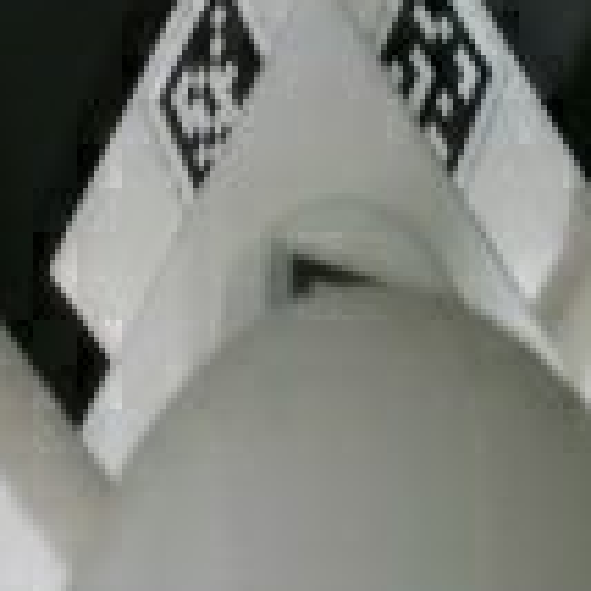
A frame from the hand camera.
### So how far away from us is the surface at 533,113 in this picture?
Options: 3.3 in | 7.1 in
7.1 in

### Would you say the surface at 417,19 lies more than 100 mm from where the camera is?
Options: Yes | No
Yes

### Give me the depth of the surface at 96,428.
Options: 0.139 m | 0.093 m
0.139 m

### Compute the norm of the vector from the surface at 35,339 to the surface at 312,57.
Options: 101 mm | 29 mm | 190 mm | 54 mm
101 mm

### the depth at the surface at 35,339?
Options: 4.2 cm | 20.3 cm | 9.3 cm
20.3 cm

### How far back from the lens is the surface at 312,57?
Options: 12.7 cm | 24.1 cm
12.7 cm

